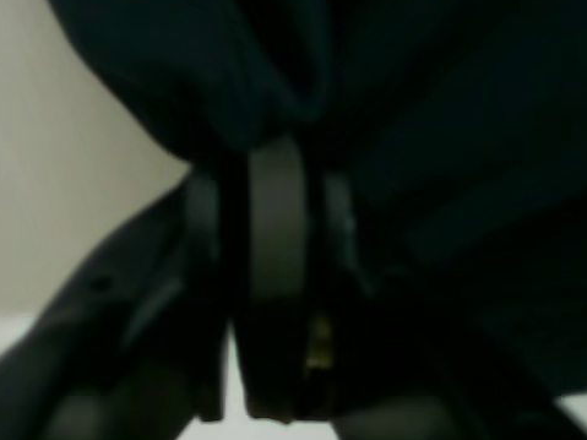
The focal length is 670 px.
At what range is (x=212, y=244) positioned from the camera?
93mm

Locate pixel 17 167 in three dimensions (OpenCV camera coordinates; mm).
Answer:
(-90, -17, 212)

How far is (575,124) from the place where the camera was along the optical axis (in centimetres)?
16.0

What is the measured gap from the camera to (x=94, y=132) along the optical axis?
20.4 cm

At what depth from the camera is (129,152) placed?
202 mm

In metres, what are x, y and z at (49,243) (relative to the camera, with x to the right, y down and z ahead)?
(-0.079, 0.008, 0.212)

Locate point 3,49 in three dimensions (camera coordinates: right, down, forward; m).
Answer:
(-0.093, -0.054, 0.207)

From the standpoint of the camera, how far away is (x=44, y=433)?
0.204ft

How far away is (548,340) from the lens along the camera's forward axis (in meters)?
0.17

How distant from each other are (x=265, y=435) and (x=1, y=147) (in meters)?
0.12

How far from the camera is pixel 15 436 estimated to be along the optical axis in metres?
0.06

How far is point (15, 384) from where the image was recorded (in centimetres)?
6.8

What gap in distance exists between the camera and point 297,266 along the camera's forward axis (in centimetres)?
9.5
